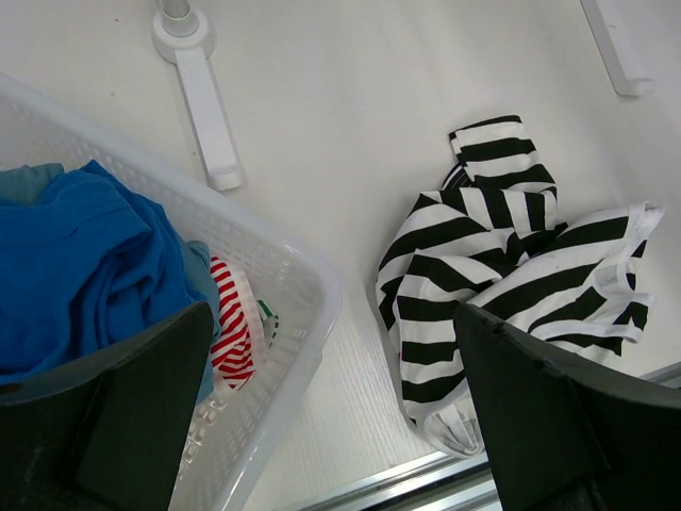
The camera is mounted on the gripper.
Query: Quick one: fingertip distance to the white basket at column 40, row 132?
(A) 31 cm (B) 55 cm
Result: A
Query: Project the fingertip-to-cloth at column 481, row 242 vector onto the approach axis: how long is it?
(A) 68 cm (B) 135 cm (C) 34 cm (D) 17 cm
Result: D
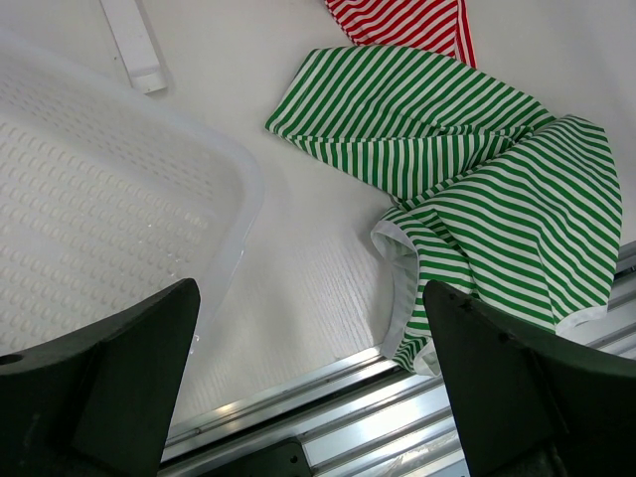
Query: Quick one: fingertip distance to the red-striped garment at column 431, row 25?
(A) 22 cm (B) 34 cm
Result: B
Query: Project the fingertip-to-white basket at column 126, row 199 vector onto the approach axis: how long is it?
(A) 17 cm (B) 11 cm
Result: A
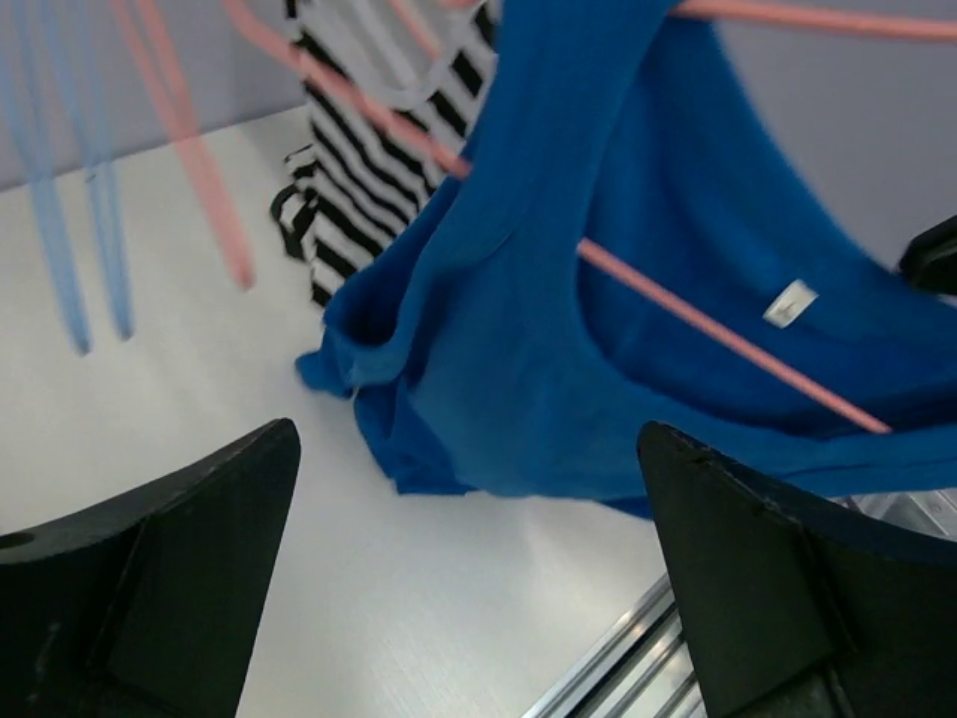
Query: Quick one: fingertip distance to the bright blue garment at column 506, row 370?
(A) 28 cm (B) 13 cm (C) 19 cm (D) 9 cm
Result: B
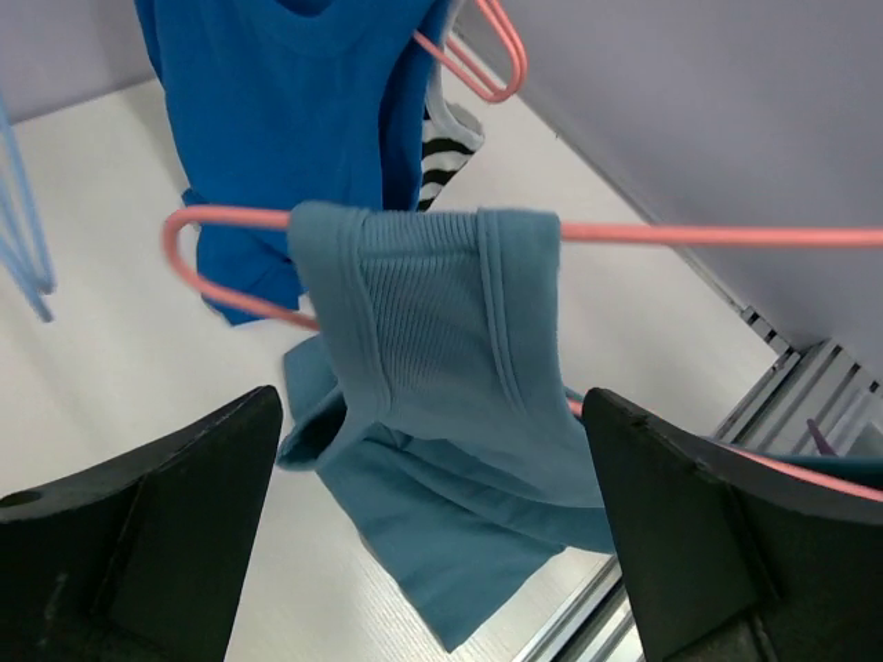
Query: Quick one: fingertip distance to the bright blue garment at column 295, row 95?
(A) 16 cm (B) 32 cm
Result: B
